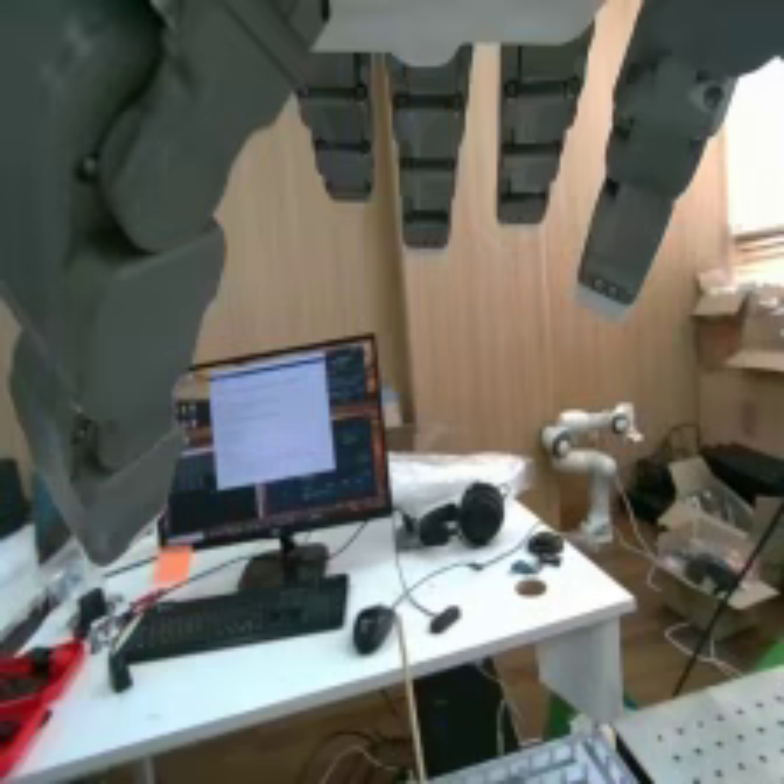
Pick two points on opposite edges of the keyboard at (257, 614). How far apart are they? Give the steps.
Actual span ≈ 42.9 cm
Edge pixels: (132, 636), (346, 600)
Span in the image = sqrt((346 - 132)^2 + (636 - 600)^2) = 217 px
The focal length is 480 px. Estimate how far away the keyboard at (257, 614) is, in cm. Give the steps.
Depth = focal length * actual span / span in the image = 480 * 42.9 / 217 = 94.9 cm
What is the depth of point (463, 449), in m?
2.687
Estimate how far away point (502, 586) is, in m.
0.942
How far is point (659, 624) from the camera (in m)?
2.061
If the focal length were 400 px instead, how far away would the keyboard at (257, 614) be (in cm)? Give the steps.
Depth = focal length * actual span / span in the image = 400 * 42.9 / 217 = 79.1 cm
